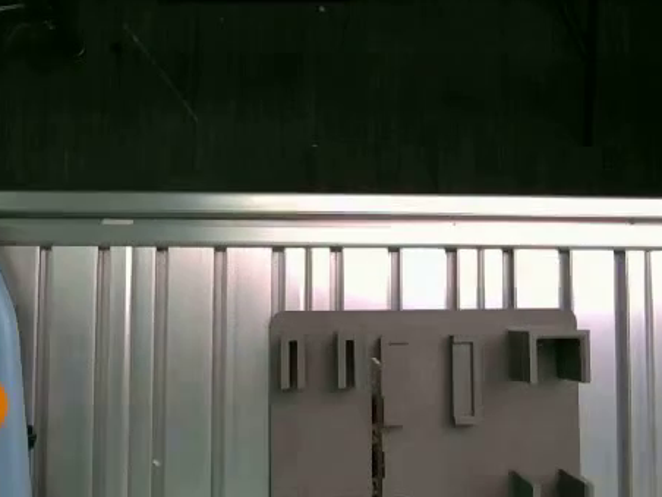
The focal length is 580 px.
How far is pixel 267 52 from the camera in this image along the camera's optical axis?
49.50 inches

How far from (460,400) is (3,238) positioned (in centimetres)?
32.7

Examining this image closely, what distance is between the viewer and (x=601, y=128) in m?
1.250

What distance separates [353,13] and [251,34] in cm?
22.3

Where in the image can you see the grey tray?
[416,494]

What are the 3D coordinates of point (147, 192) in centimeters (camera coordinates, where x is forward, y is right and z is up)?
(40.4, -12.6, 3.8)

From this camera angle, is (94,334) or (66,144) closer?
(94,334)

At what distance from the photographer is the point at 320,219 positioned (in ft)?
1.333

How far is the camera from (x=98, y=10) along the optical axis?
49.75 inches

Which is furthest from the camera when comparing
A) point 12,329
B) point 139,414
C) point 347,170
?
point 347,170

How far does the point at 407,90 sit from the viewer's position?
1.252 meters

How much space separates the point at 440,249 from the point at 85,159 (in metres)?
1.026

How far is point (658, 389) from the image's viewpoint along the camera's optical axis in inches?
15.27

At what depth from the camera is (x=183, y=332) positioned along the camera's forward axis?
391mm

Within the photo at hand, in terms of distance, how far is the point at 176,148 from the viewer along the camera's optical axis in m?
1.229

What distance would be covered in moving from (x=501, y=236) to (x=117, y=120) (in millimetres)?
1036

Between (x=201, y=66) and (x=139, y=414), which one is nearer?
(x=139, y=414)

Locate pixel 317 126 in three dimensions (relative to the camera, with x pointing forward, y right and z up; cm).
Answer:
(123.8, -2.9, 25.3)
